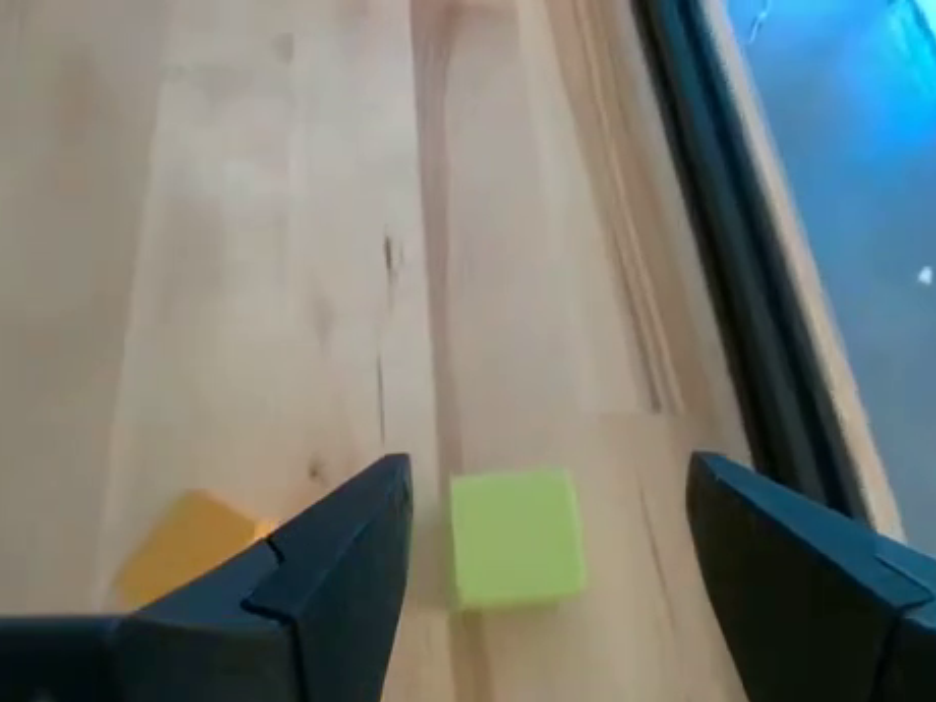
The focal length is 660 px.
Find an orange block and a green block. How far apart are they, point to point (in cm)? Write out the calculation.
Orange block: at (204, 532), depth ≈ 15.6 cm
Green block: at (515, 525), depth ≈ 15.5 cm
Offset in the image plane ≈ 7.4 cm
Depth offset = 15.6 − 15.5 = 0.1 cm
Straight-line distance = √(offset in the image plane² + depth offset²) = √(7.4² + 0.1²) = 7.4 cm
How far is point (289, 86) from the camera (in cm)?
23.7
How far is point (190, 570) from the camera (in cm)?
14.9
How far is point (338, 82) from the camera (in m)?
0.242
